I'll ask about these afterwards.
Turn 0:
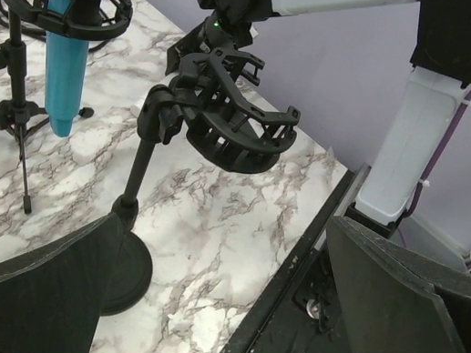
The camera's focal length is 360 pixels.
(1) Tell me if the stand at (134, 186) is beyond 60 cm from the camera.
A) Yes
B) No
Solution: B) No
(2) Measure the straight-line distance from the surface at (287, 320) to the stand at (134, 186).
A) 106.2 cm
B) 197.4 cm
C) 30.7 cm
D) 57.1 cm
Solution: C) 30.7 cm
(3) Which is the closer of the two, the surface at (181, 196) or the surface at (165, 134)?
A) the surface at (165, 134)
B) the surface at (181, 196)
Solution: A) the surface at (165, 134)
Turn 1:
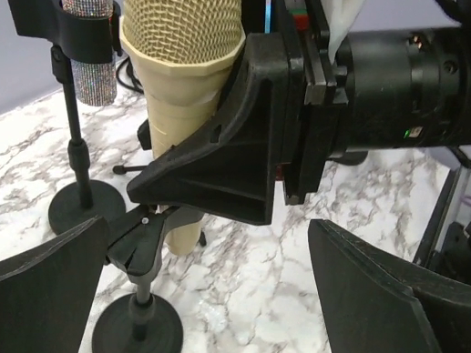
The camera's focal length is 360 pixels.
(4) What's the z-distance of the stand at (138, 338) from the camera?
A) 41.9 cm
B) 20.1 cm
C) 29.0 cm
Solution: A) 41.9 cm
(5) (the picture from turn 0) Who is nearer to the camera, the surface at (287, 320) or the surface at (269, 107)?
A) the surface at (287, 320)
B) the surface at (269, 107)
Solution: A) the surface at (287, 320)
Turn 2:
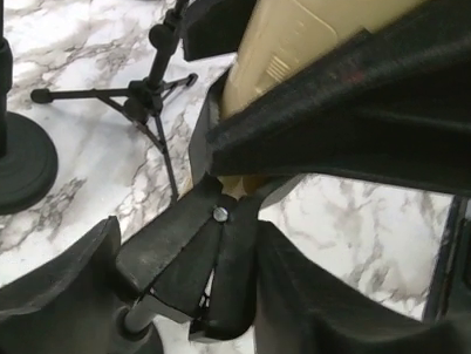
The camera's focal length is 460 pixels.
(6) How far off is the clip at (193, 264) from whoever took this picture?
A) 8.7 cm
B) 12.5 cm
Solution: B) 12.5 cm
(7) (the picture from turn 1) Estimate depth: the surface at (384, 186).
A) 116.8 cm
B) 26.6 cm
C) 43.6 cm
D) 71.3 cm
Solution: D) 71.3 cm
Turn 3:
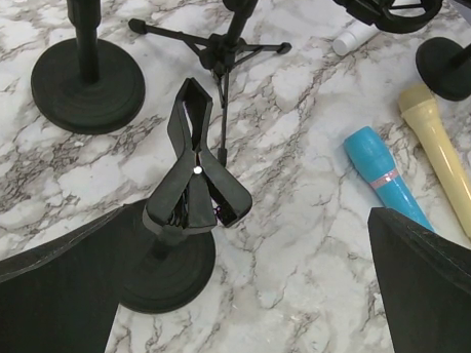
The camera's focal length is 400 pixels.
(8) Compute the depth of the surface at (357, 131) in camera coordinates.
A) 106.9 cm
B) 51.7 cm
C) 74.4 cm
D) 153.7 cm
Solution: B) 51.7 cm
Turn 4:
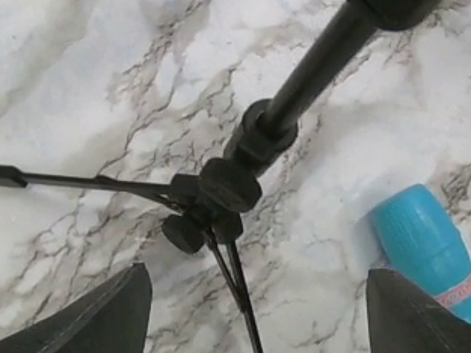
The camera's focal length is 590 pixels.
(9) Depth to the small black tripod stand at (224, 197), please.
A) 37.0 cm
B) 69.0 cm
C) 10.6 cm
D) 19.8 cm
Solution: D) 19.8 cm
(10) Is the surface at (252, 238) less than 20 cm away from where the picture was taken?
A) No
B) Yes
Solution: A) No
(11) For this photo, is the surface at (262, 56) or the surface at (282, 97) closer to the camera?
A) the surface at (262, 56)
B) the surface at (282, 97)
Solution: B) the surface at (282, 97)
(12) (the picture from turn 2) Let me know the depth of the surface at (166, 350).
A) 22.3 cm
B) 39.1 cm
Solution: B) 39.1 cm
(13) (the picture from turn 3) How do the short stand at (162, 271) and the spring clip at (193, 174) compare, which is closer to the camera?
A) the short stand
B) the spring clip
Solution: B) the spring clip
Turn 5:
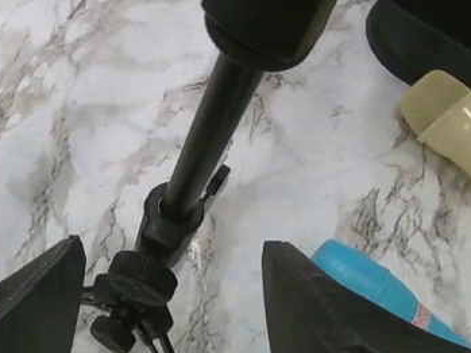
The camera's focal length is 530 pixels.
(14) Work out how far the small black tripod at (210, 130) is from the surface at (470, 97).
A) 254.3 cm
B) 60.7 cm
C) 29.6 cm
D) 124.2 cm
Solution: C) 29.6 cm
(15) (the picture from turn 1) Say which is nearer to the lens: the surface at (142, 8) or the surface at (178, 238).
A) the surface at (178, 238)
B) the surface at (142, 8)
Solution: B) the surface at (142, 8)
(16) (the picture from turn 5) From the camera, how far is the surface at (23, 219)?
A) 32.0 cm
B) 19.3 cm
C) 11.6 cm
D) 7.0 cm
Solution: A) 32.0 cm
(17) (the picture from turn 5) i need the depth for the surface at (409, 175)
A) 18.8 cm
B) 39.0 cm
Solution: B) 39.0 cm
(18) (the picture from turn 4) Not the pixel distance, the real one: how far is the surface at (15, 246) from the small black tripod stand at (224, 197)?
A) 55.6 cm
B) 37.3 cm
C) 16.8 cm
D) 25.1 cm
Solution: C) 16.8 cm
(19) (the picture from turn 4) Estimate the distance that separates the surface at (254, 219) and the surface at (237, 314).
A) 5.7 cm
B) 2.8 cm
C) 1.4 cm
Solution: A) 5.7 cm
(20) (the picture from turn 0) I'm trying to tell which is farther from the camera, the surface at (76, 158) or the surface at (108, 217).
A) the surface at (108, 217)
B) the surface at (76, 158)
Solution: B) the surface at (76, 158)
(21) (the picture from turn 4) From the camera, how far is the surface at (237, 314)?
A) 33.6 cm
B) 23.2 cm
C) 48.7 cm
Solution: A) 33.6 cm
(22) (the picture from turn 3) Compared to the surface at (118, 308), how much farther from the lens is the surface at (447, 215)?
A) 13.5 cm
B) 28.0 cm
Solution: A) 13.5 cm
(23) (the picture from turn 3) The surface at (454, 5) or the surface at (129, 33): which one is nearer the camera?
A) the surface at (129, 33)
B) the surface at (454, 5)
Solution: A) the surface at (129, 33)
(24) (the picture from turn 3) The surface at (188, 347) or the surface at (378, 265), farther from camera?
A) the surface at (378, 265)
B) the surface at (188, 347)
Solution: B) the surface at (188, 347)
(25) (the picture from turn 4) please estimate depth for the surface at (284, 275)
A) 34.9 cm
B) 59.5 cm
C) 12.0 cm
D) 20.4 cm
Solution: A) 34.9 cm
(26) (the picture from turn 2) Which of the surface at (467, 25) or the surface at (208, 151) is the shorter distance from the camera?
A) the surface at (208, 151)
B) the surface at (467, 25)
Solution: B) the surface at (467, 25)
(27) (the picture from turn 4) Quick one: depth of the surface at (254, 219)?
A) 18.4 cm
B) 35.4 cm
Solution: B) 35.4 cm
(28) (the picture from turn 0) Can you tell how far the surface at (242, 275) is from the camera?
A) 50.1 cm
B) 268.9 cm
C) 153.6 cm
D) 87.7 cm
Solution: A) 50.1 cm
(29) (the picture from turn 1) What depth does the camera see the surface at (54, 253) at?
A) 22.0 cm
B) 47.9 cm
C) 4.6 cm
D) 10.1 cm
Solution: D) 10.1 cm
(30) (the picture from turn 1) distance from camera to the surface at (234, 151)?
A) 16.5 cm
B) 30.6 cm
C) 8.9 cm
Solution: A) 16.5 cm
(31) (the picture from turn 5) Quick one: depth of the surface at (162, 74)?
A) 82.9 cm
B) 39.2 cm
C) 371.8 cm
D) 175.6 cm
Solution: B) 39.2 cm
